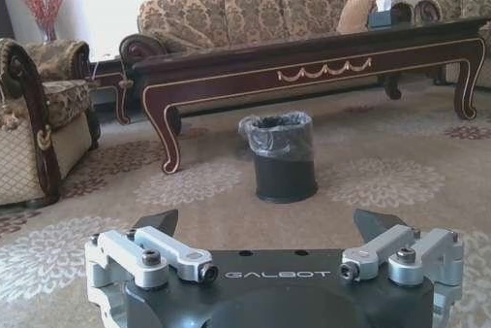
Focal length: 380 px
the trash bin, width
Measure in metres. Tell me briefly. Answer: The width of the trash bin is 0.20 metres.
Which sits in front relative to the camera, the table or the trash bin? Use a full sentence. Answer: Of the table and the trash bin, nearest the camera position is the trash bin.
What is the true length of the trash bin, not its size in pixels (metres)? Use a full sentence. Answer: The real-world length of the trash bin comes to approximately 0.33 metres.
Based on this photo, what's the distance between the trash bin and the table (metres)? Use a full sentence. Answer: The table lies at a distance from the trash bin of about 0.66 metres.
